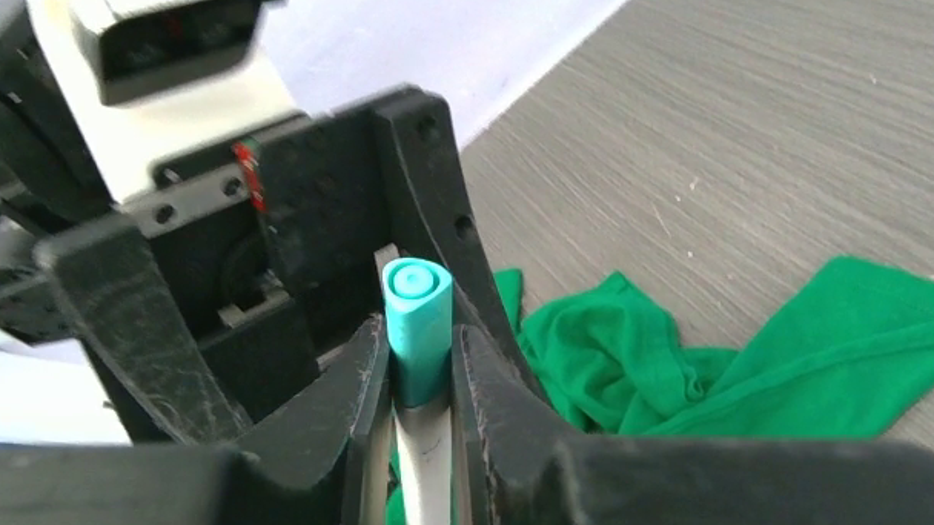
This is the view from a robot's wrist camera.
Taking depth into account, the teal pen cap located at (415, 280) and the green cloth located at (877, 330) are 37.9 centimeters apart.
Edge to edge, the teal pen cap located at (415, 280) spans 1.1 centimeters.
In camera coordinates, the green cloth located at (877, 330) has a depth of 38.5 centimeters.
